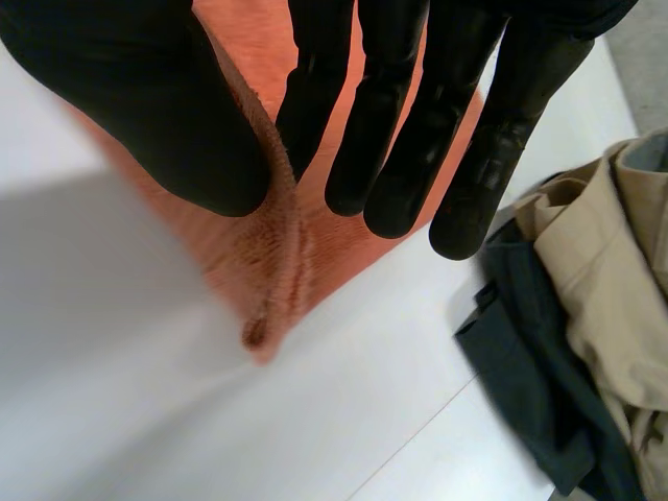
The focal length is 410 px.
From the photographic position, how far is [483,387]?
0.303 meters

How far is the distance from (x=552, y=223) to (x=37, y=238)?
0.902 feet

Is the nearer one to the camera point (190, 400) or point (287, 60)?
point (190, 400)

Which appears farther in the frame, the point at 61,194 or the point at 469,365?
the point at 469,365

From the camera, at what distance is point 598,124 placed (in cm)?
51.3

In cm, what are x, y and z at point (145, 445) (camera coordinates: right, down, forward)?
(-8.0, 8.6, 17.7)

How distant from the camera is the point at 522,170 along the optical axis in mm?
386

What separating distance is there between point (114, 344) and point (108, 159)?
8.3cm

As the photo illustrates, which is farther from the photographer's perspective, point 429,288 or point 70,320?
point 429,288

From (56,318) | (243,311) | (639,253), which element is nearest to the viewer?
(56,318)

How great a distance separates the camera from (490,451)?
0.973 ft

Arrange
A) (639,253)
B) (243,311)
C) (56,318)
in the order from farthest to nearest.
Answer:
(639,253)
(243,311)
(56,318)

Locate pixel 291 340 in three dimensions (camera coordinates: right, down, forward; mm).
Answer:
(-21, 51, 223)

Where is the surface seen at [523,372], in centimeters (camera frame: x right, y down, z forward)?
(13.9, 9.0, 29.4)

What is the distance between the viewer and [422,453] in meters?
0.260

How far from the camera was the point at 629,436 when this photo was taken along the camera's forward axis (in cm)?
27.9

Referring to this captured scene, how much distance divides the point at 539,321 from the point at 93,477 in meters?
0.267

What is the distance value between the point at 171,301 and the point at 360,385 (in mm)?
119

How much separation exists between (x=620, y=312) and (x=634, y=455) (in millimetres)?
111

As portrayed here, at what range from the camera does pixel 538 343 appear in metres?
0.285

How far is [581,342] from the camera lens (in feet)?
0.862

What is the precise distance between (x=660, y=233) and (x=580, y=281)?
0.050 meters

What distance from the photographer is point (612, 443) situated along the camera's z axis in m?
0.278
